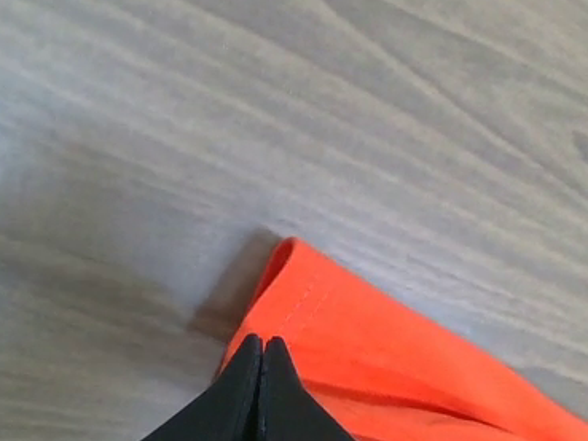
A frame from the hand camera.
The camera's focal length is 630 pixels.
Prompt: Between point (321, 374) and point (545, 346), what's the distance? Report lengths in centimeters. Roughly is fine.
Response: 10

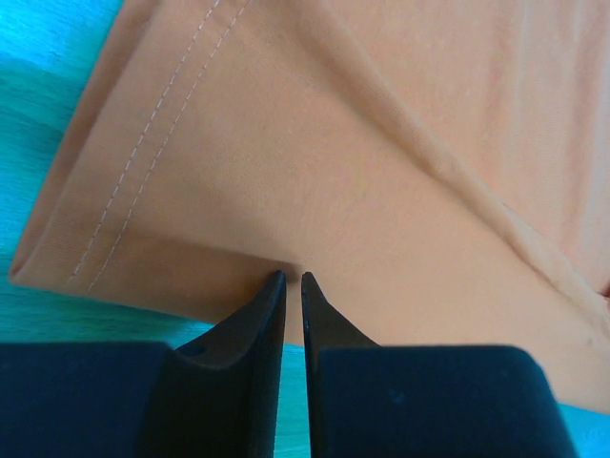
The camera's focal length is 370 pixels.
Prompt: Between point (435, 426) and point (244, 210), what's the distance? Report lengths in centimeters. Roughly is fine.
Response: 11

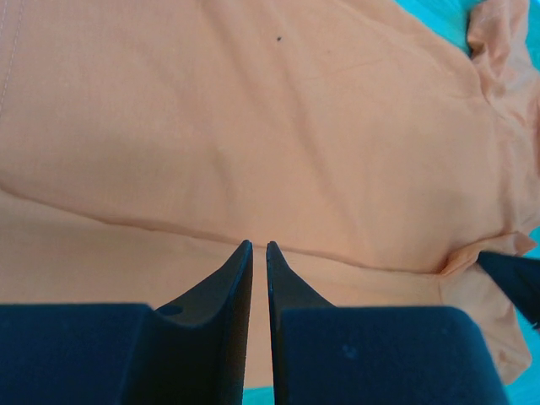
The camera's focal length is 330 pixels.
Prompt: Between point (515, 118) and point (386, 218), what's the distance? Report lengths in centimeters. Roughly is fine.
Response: 27

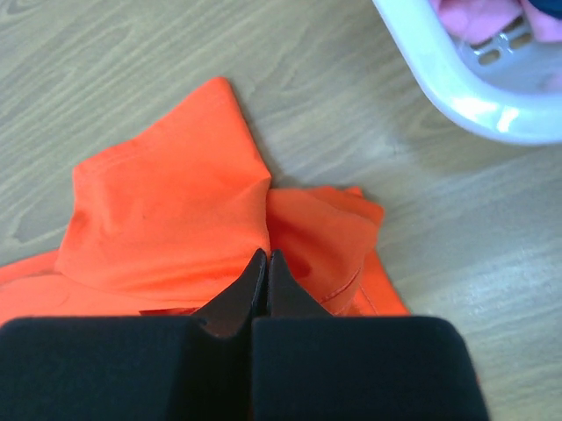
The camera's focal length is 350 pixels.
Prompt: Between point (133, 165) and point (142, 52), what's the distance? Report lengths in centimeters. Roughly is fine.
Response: 8

